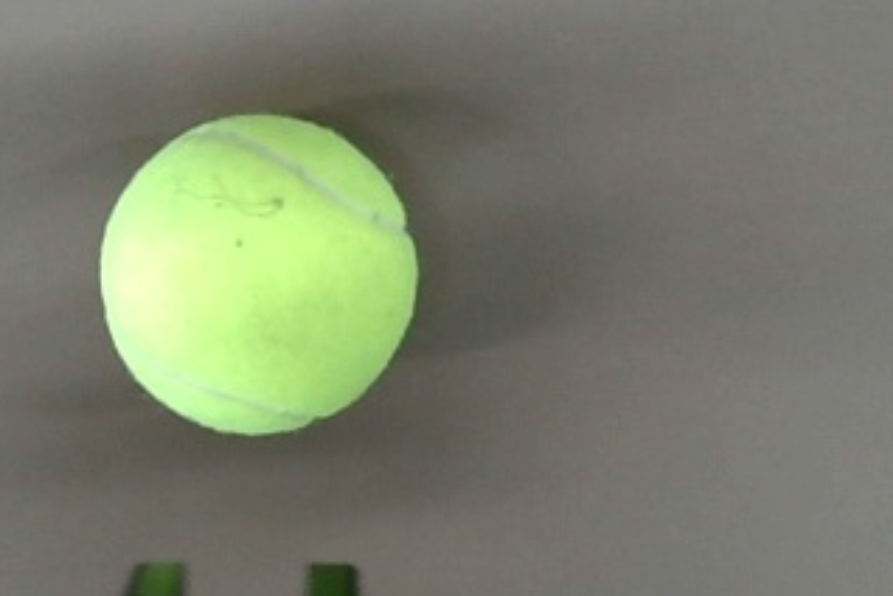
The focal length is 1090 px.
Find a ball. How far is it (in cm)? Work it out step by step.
Position in the image: (262, 276)
Endpoints: (143, 388), (370, 162)
Span in pixels = sqrt((370 - 143)**2 + (388 - 162)**2) = 320 px
True span ~ 6.4 cm
Depth = focal length * true span / span in pixels = 1090 * 6.4 / 320 = 21.8 cm
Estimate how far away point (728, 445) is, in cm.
27.3
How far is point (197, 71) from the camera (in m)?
0.243
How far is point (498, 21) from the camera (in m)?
0.240
